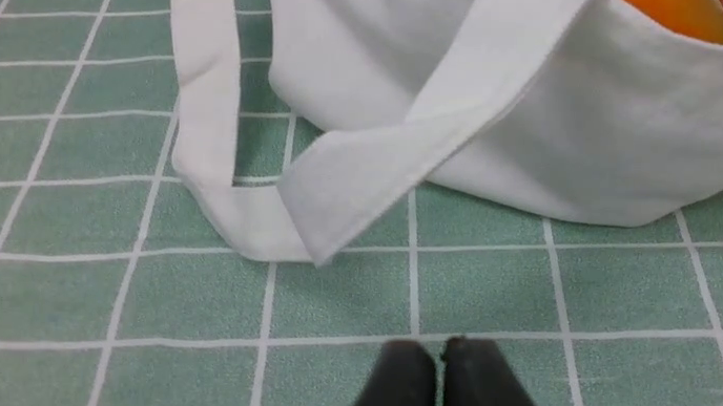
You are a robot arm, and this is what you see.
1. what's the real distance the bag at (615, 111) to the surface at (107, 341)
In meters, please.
0.167 meters.
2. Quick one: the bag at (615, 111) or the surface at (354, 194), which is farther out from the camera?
The bag at (615, 111).
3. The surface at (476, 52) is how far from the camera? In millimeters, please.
237 millimeters.
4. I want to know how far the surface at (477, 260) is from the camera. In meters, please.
0.314 meters.
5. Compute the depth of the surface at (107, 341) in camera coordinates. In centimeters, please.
29.6 centimeters.
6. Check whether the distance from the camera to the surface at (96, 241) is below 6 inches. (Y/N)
N.
